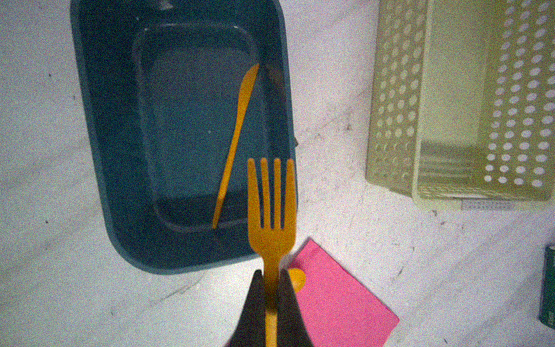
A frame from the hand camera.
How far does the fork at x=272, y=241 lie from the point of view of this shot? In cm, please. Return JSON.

{"result_cm": 9.0}

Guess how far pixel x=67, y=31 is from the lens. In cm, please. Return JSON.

{"result_cm": 19.7}

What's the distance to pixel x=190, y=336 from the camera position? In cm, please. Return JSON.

{"result_cm": 24.4}

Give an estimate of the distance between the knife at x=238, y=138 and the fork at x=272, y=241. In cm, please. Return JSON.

{"result_cm": 16.1}

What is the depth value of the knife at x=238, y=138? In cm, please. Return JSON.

{"result_cm": 23.1}

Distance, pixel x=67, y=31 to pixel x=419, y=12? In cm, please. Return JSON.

{"result_cm": 35.4}

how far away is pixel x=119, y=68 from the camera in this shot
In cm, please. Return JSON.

{"result_cm": 18.6}

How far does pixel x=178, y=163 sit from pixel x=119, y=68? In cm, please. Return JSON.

{"result_cm": 9.9}

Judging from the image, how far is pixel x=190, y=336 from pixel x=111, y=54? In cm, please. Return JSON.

{"result_cm": 30.3}

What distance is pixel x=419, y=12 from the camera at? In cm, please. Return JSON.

{"result_cm": 19.4}

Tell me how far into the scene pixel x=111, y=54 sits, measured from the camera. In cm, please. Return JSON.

{"result_cm": 17.6}

